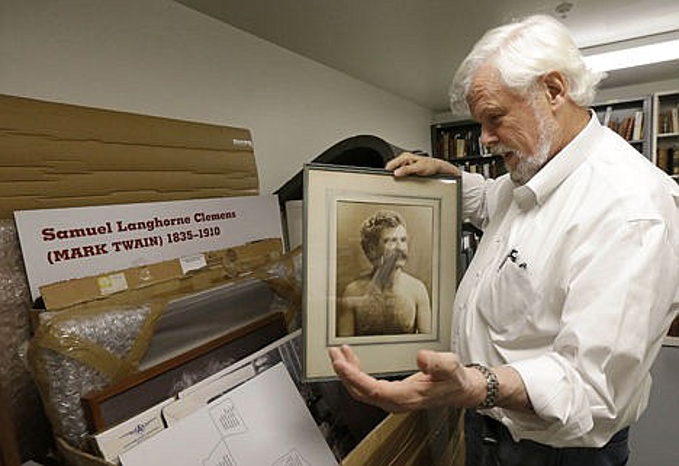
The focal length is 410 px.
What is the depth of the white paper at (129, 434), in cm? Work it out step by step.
Endpoints: (94, 441), (174, 401)
Physical size ≈ 18.9 cm
Apparent size = √((174 - 94)² + (441 - 401)²) = 89 px
Depth = focal length · physical size / apparent size = 410 · 18.9 / 89 = 87.1 cm
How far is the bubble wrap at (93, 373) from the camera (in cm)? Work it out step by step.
Endpoints: (83, 313), (83, 447)
Physical size ≈ 28.2 cm
Apparent size = 447 - 313 = 134 px
Depth = focal length · physical size / apparent size = 410 · 28.2 / 134 = 86.3 cm
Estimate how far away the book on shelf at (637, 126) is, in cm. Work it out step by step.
Endpoints: (640, 111), (636, 140)
Physical size ≈ 25.8 cm
Apparent size = √((640 - 636)² + (140 - 111)²) = 29 px
Depth = focal length · physical size / apparent size = 410 · 25.8 / 29 = 364.8 cm
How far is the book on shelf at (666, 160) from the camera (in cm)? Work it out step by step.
Endpoints: (670, 146), (669, 174)
Physical size ≈ 24.0 cm
Apparent size = √((670 - 669)² + (174 - 146)²) = 28 px
Depth = focal length · physical size / apparent size = 410 · 24.0 / 28 = 351.4 cm
